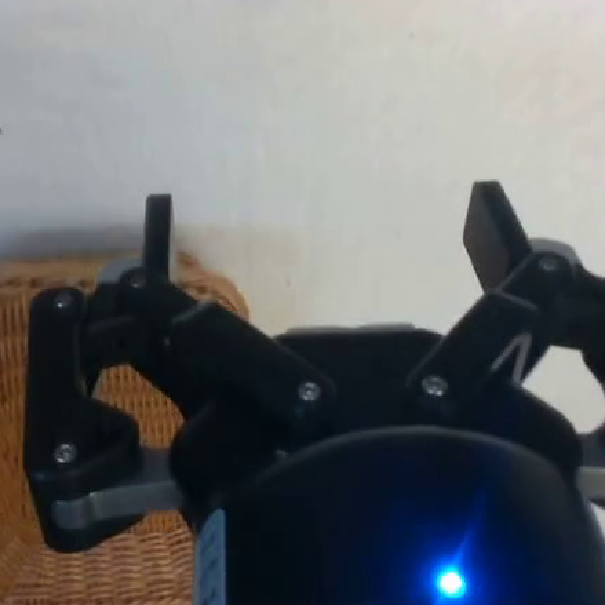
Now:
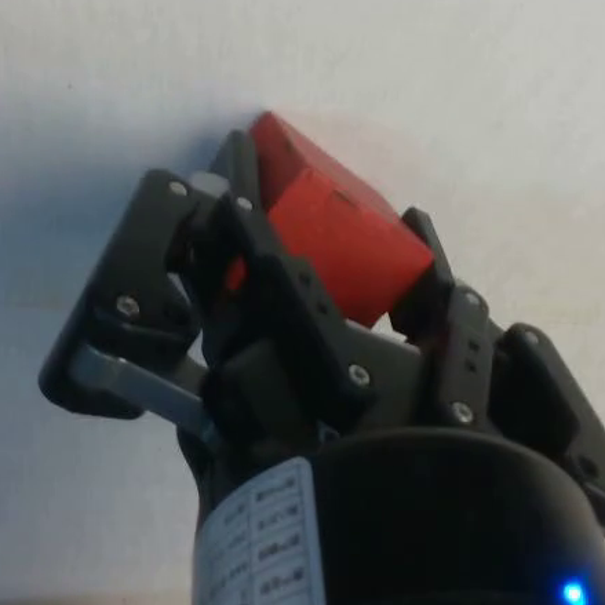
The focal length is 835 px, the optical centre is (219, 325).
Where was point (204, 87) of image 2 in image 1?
out of view
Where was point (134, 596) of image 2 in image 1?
[217, 230]
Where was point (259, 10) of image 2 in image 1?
out of view
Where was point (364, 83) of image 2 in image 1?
out of view
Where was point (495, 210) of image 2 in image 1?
out of view
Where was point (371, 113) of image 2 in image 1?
out of view
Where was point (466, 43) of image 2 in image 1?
out of view
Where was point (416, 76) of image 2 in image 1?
out of view
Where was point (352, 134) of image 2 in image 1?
out of view
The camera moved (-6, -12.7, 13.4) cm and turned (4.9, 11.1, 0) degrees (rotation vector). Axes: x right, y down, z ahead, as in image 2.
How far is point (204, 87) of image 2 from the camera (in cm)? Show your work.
In image 1: out of view, so can't triangulate
Depth ≈ 24.3 cm
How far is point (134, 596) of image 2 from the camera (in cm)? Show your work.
In image 1: (217, 230)
Lens distortion: small
Corrected for the turn = (217, 230) rotated by (-4.9, -11.1, 0) degrees = (54, 301)
Disparity in y = 301 − 596 = -295 px
Pixels from centre = 301 − 325 = -24 px
Depth = (focal length × move down − pixels from centre × move ahead) / disparity = (835 × (-12.7) − (-24) × 13.4) / (-295) = (-10604.5 − (-321.6)) / (-295) = -10282.9 / (-295) = 34.9 cm
